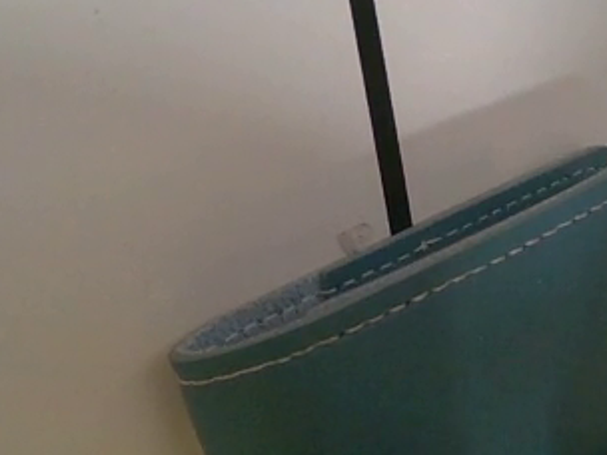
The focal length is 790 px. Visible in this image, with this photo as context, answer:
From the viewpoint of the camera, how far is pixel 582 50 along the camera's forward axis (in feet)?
0.418

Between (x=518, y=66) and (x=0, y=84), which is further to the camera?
(x=518, y=66)

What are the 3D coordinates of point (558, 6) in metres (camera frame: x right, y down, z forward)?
(0.041, -0.036, 0.124)

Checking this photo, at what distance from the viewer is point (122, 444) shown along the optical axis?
0.097 m

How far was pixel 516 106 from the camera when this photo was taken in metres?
0.122

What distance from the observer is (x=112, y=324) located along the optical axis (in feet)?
0.314

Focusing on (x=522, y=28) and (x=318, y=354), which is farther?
(x=522, y=28)

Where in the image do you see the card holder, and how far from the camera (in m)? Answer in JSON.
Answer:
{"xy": [458, 356], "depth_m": 0.097}

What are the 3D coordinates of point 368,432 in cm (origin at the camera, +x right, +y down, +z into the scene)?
(0.8, 2.4, 9.3)

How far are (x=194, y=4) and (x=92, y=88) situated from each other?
0.016m

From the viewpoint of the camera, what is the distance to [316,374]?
90mm

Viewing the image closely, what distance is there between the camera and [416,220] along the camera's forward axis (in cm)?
11.4

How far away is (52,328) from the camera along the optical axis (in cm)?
9.3

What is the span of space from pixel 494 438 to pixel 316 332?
1.17 inches

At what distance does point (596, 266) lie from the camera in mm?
106

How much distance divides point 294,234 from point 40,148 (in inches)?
1.29

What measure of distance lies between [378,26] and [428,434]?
0.055 metres
